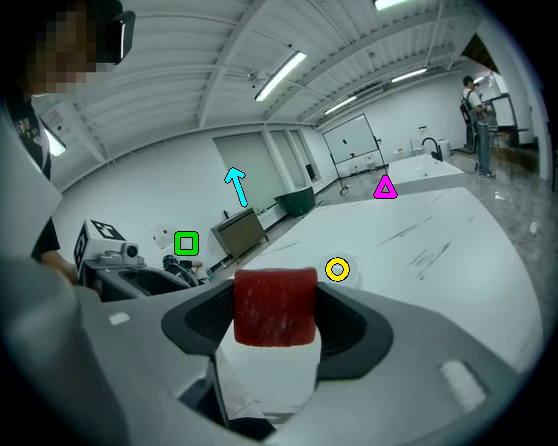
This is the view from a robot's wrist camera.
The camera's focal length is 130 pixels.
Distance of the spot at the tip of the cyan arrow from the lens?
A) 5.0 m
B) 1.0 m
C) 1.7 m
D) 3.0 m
D) 3.0 m
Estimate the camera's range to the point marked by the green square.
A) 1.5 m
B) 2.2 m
B) 2.2 m
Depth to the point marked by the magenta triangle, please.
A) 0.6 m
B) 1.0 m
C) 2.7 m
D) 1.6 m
C) 2.7 m
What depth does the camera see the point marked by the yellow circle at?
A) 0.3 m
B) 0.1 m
A) 0.3 m
